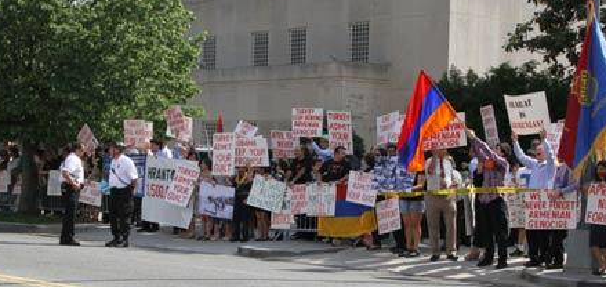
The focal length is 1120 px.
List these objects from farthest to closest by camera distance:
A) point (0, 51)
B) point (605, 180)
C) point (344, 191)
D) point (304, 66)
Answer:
point (304, 66) → point (0, 51) → point (344, 191) → point (605, 180)

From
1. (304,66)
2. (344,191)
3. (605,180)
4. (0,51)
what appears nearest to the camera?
(605,180)

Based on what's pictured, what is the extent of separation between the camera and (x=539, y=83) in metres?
36.4

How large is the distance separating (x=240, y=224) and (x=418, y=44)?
23.8 m

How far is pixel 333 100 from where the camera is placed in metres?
44.2

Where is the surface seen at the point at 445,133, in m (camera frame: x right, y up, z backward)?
(2.25, 0.16, -17.65)

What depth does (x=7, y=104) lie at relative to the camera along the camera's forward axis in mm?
25474

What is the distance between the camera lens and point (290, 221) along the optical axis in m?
20.7

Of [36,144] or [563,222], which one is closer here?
[563,222]

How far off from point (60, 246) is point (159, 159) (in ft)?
14.2

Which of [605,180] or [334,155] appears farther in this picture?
[334,155]

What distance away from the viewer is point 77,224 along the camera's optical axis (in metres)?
24.8

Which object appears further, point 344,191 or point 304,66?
point 304,66

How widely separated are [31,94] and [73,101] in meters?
1.09

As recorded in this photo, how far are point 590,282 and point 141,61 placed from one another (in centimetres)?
1413

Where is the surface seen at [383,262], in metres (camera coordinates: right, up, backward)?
(1.28, -1.90, -17.82)

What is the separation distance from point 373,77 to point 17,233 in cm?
2379

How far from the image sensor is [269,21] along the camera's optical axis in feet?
162

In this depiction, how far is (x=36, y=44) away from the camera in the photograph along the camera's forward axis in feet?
84.5

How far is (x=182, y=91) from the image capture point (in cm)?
2823

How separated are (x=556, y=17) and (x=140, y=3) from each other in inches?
381

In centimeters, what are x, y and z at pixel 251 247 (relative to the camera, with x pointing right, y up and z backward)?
(-87, -178, -1914)

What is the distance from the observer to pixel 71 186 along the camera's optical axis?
20.0 metres
